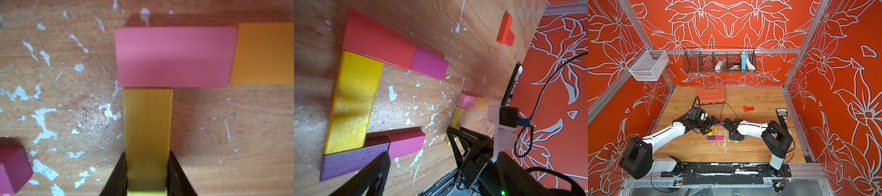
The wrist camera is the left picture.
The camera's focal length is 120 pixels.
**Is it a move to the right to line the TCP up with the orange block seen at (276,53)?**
Yes.

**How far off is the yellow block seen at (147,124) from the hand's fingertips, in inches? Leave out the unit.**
1.5

